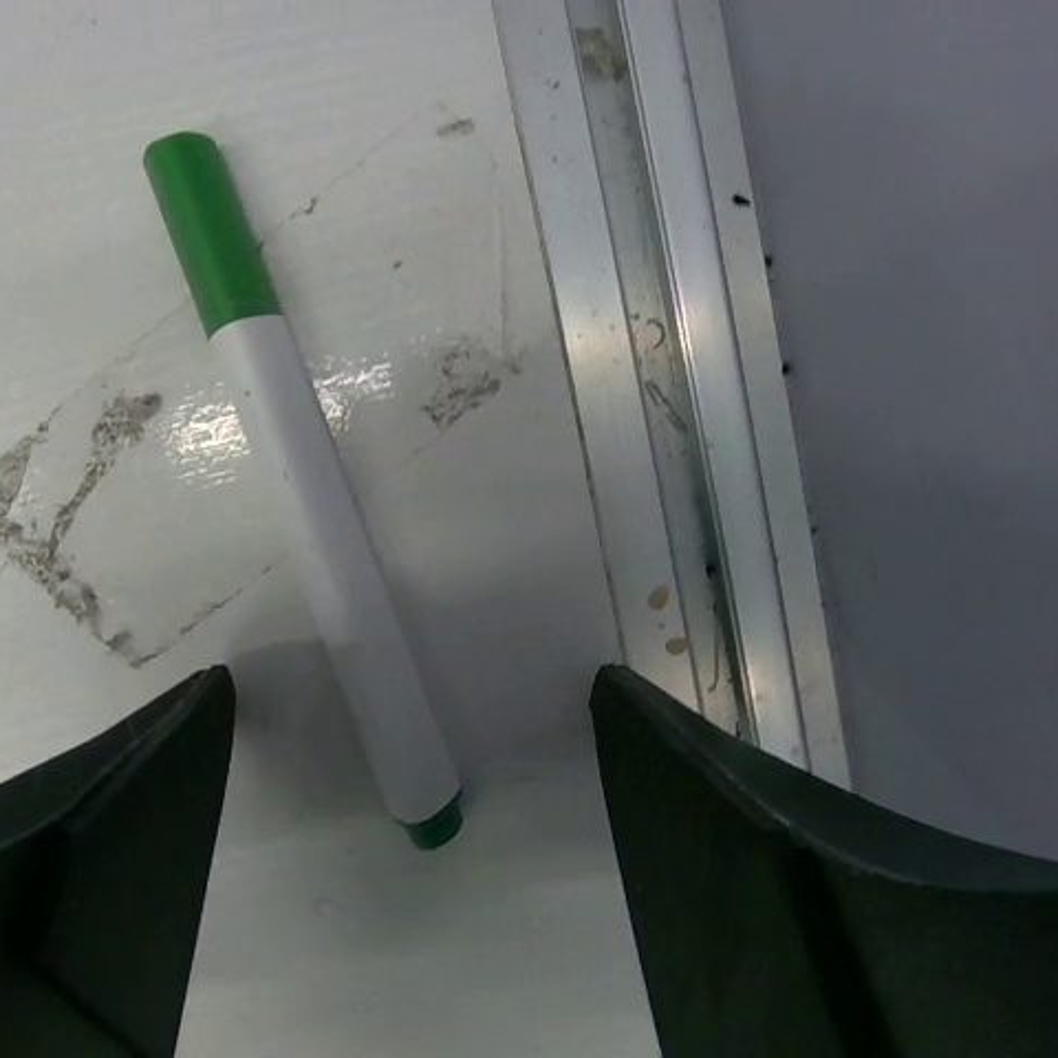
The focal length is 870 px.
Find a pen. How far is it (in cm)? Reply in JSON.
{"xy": [325, 554], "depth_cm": 15.1}
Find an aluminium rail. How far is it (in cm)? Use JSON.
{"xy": [666, 375], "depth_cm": 15.3}
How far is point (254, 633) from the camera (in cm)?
15.5
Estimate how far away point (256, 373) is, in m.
0.146
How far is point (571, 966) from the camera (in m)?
0.162
